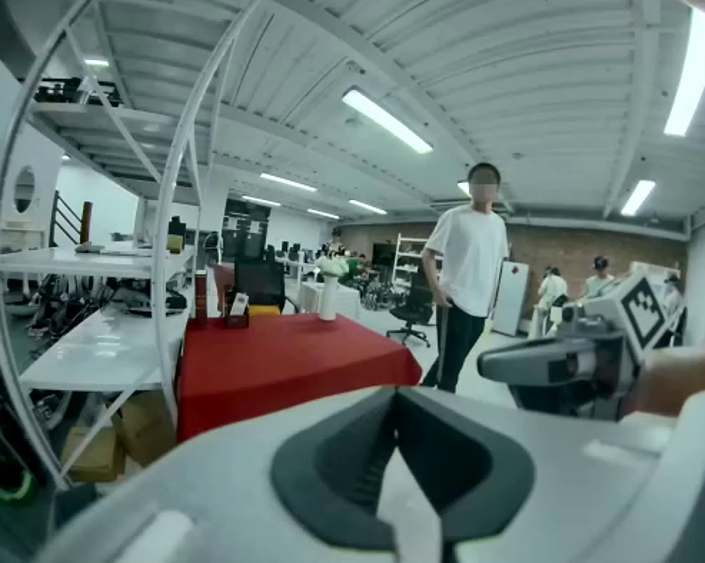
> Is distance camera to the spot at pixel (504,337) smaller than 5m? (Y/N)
Y
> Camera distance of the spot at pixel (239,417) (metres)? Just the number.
0.50
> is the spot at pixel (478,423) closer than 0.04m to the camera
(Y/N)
N
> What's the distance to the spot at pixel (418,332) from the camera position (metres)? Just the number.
3.15
